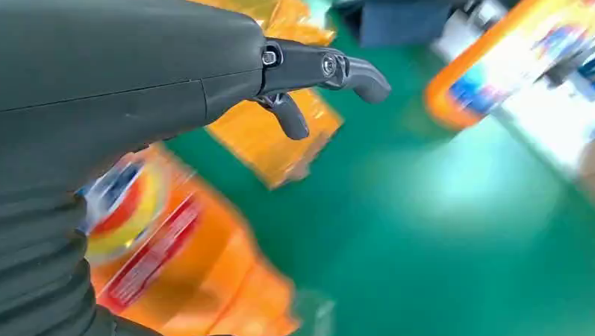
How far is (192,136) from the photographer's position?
9.49 inches

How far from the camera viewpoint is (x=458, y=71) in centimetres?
39.4

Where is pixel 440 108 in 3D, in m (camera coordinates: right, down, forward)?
(0.186, -0.078, 0.412)

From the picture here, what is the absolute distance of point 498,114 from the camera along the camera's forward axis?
1.587 feet

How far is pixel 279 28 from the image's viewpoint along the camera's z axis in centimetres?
35.7

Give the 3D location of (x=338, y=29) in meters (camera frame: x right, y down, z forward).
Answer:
(0.053, -0.179, 0.411)

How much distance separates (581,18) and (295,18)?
300 mm

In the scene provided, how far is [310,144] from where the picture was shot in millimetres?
286

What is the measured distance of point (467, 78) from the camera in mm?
388

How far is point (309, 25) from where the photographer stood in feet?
1.276

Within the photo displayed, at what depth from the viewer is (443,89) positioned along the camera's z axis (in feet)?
1.336

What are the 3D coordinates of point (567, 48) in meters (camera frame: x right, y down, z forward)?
(0.293, -0.130, 0.337)

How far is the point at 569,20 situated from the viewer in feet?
1.049
